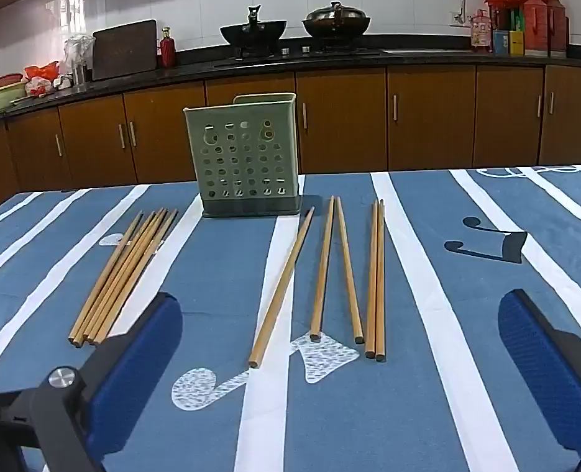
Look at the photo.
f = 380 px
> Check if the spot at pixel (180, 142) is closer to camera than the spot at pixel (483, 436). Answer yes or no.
No.
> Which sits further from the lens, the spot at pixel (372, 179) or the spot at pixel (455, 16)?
spot at pixel (455, 16)
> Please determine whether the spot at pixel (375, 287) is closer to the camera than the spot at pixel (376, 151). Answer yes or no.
Yes.
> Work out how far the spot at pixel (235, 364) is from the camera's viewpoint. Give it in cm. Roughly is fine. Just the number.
27
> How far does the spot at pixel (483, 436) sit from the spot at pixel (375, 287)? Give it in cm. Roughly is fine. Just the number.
17
